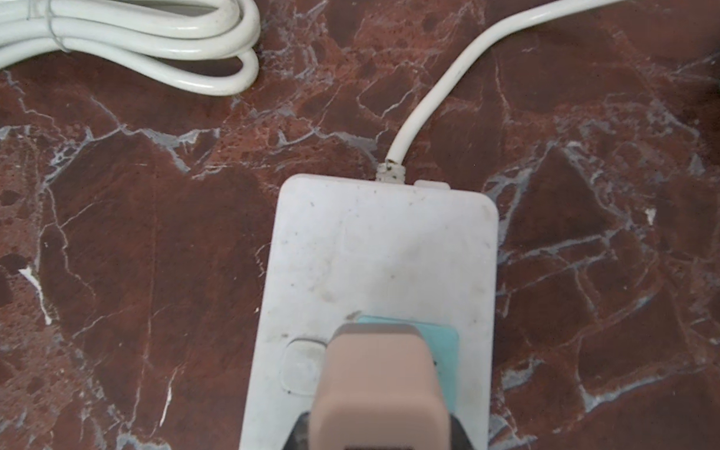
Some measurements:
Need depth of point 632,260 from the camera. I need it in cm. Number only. 16.0
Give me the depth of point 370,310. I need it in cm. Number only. 13.4
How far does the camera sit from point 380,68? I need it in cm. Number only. 18.1
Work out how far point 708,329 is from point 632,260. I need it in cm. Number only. 3.6
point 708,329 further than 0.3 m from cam Nope
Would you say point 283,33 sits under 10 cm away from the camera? Nope
